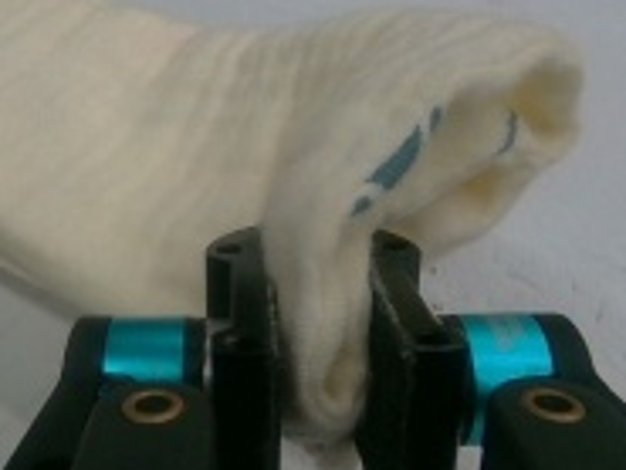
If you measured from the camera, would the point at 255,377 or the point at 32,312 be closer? The point at 255,377.
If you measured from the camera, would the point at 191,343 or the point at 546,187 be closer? The point at 191,343.
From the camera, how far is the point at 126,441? Roughly 5.9 centimeters.
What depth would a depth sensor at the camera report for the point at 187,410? Roughly 6.3 centimeters.
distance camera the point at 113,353 Roughly 7.7 centimeters.
